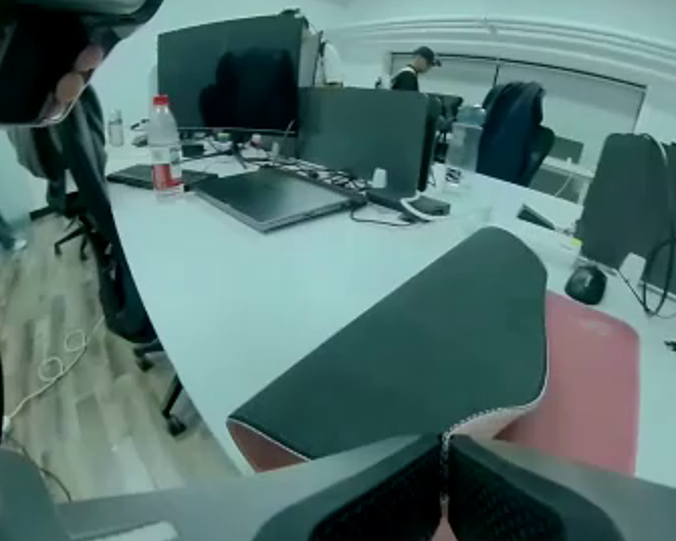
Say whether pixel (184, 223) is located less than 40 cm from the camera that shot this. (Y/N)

N

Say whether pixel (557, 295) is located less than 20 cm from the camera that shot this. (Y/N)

N

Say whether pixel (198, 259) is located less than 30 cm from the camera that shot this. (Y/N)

N

